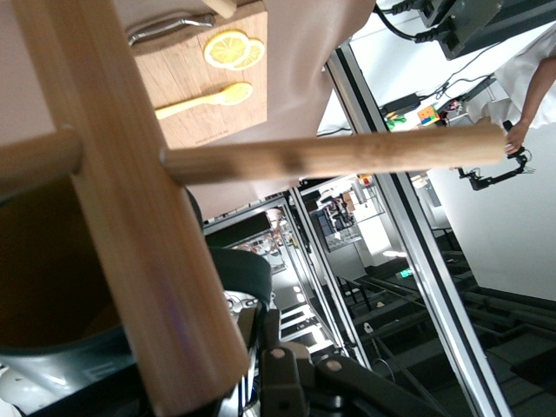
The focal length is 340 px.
Which would the camera see as farther away: pixel x=307, y=49 or pixel x=137, y=114?
I think pixel x=307, y=49.
Depth estimate for pixel x=200, y=369, please.
7.2 cm, roughly.
Is pixel x=376, y=97 in excess of 40 cm from the lens? Yes or no?
yes
